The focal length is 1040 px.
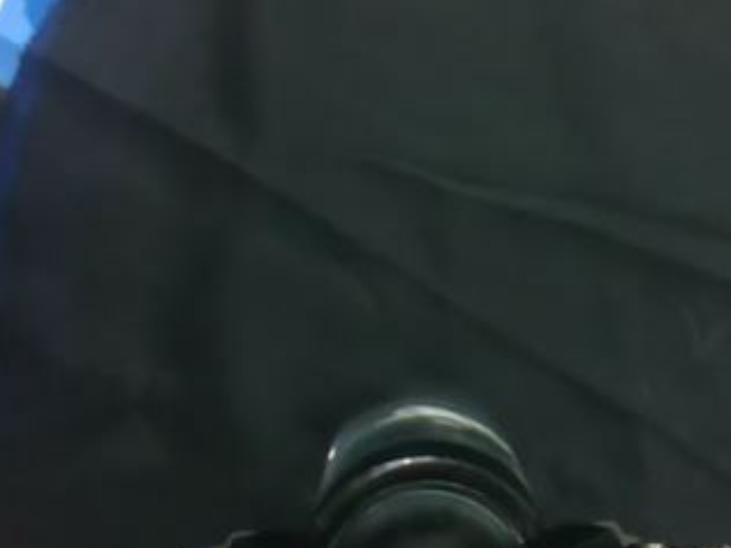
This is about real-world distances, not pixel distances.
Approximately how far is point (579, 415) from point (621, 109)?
10.8 cm

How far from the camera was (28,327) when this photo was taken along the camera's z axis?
1.194 ft

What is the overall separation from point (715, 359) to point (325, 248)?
14.3cm

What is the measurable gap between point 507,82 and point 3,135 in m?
0.171

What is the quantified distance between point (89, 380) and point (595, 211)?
0.601 ft

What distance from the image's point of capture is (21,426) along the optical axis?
0.366m

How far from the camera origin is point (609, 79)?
0.357 metres

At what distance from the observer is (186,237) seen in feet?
1.187

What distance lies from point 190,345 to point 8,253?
6.8 cm

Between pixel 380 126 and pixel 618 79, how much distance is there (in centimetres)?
8.5

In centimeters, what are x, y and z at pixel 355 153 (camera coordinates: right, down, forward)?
(-0.4, -4.1, 35.9)

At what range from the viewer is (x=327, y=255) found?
362mm

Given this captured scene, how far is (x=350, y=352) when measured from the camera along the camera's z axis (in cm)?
36.4

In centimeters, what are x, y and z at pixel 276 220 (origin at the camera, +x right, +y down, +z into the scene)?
(-3.0, -1.8, 36.1)

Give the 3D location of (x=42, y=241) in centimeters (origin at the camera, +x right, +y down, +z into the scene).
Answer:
(-10.8, -1.1, 36.2)

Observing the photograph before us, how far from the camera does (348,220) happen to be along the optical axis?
0.361 meters

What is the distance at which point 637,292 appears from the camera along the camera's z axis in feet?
1.185

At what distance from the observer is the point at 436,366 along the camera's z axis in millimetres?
364
